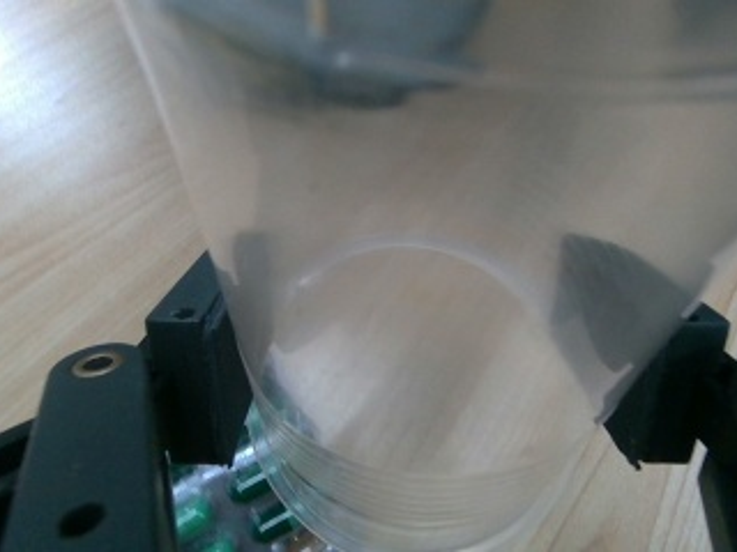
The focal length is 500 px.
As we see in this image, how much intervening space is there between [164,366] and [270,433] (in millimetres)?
26

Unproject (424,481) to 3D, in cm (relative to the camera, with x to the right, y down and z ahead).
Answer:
(1.0, 3.7, 9.0)

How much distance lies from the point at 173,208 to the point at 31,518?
0.581ft

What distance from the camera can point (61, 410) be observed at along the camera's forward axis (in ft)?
0.211

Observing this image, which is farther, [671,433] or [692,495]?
[692,495]

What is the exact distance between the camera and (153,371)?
7.6 centimetres

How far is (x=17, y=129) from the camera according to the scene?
236mm

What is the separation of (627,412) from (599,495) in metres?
0.083

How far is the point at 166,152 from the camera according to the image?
228mm

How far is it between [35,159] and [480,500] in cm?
23.6

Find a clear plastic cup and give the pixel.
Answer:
(447, 286)

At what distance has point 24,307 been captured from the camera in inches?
7.42

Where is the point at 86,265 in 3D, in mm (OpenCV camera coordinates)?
(-110, -4, 198)

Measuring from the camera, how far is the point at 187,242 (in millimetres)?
203

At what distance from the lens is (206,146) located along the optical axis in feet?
0.623

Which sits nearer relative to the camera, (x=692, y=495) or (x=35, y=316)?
(x=692, y=495)

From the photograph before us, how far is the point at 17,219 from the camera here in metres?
0.209

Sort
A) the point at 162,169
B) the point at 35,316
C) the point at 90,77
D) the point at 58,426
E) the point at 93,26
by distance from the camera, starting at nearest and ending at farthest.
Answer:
1. the point at 58,426
2. the point at 35,316
3. the point at 162,169
4. the point at 90,77
5. the point at 93,26
